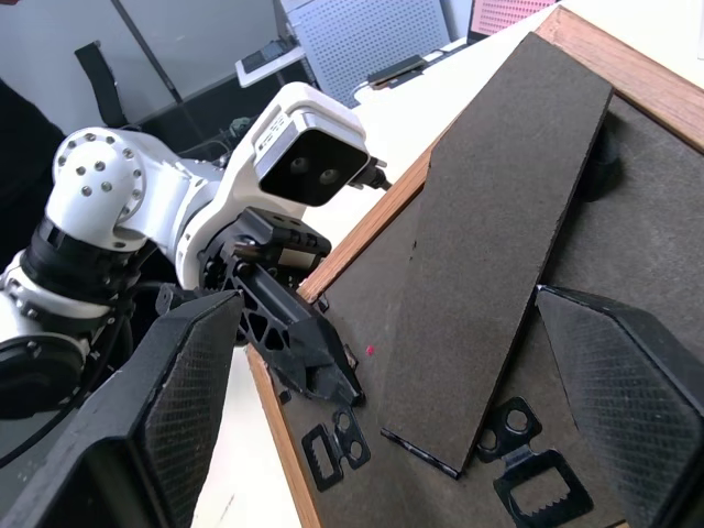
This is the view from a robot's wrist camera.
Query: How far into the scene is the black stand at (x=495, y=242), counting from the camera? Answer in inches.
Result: 4.7 inches.
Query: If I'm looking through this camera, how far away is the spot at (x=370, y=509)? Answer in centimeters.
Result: 13.0 centimeters.
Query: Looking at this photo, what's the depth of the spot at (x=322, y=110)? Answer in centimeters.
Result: 17.4 centimeters.
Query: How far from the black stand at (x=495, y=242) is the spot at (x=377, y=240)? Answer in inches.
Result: 2.6 inches.
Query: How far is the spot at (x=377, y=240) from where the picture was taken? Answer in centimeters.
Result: 17.9 centimeters.
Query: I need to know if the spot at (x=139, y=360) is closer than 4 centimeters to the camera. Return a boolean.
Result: False
